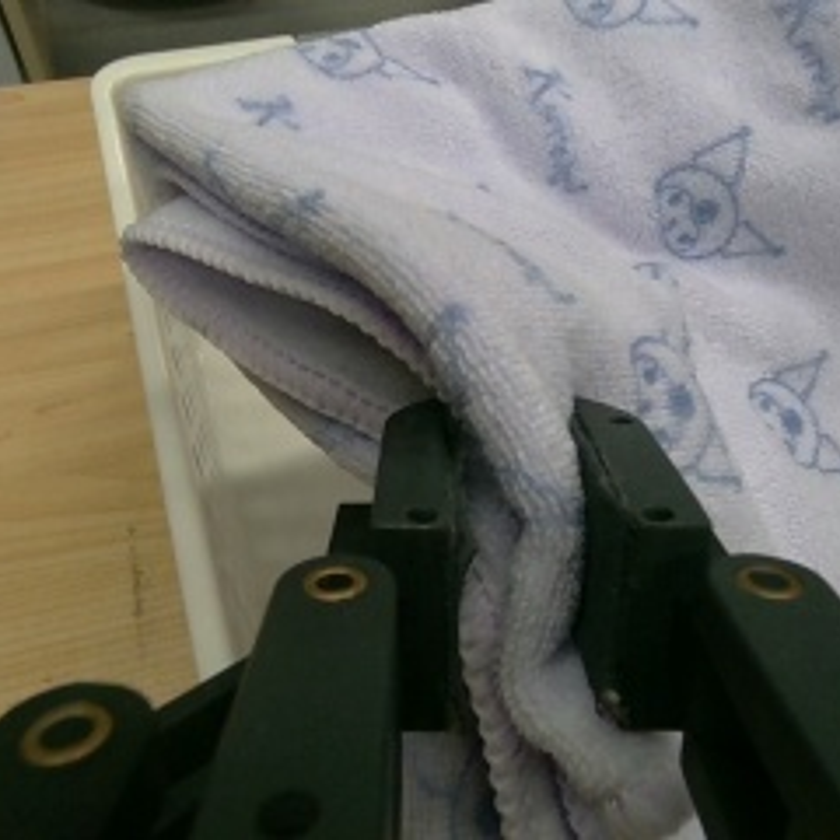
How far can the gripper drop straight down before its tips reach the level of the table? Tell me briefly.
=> To bring its tips level with the table, the hand must descend 110mm.
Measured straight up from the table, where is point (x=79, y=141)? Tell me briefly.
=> Measured up from the table, point (x=79, y=141) is at 0mm.
